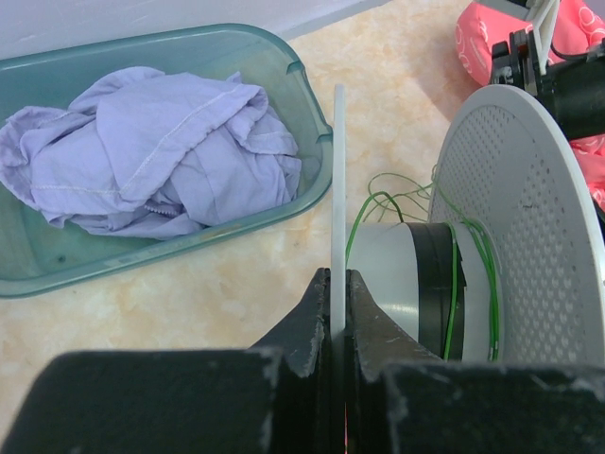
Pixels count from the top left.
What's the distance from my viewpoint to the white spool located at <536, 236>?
around 4.8 in
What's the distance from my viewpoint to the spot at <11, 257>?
around 17.2 in
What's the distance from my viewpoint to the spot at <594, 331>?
around 3.6 in
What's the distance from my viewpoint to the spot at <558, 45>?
around 17.4 in
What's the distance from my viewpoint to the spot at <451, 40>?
around 24.0 in
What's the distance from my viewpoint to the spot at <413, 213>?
around 19.5 in
